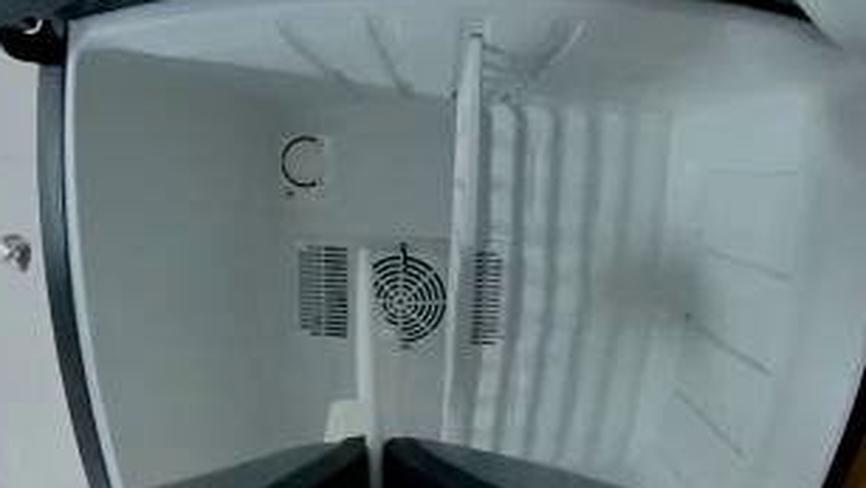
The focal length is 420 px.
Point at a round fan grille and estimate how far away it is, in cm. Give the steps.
Location: (401, 289)
Opposite edges: (388, 256), (433, 331)
Apparent size = √((433 − 388)² + (331 − 256)²) = 87 px
True size ≈ 8.4 cm
Depth = focal length × true size ÷ apparent size = 420 × 8.4 ÷ 87 = 40.6 cm
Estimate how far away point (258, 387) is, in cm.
39.3
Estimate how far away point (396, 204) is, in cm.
38.9
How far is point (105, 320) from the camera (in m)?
0.230
